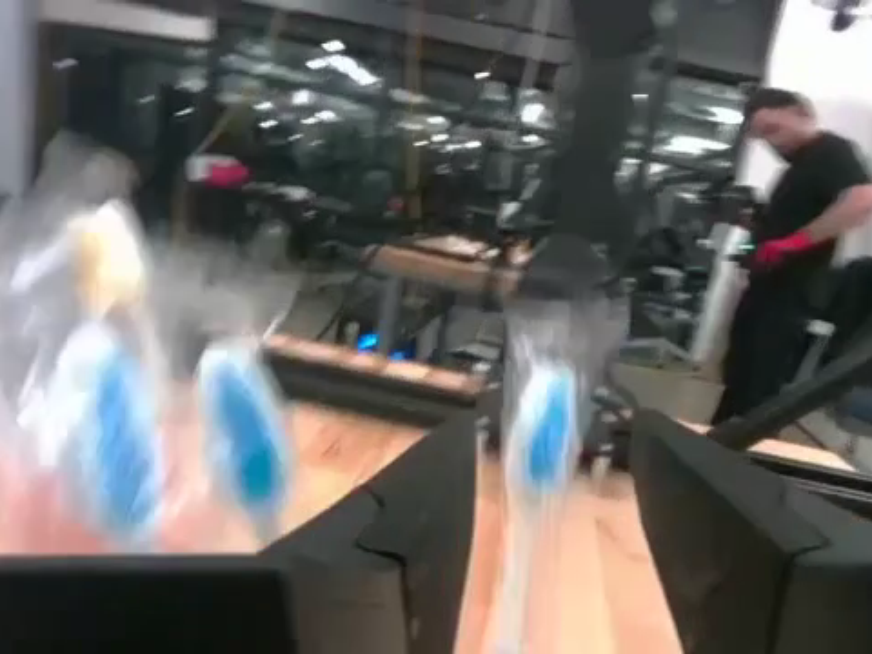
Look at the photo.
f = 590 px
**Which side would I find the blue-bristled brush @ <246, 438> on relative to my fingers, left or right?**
left

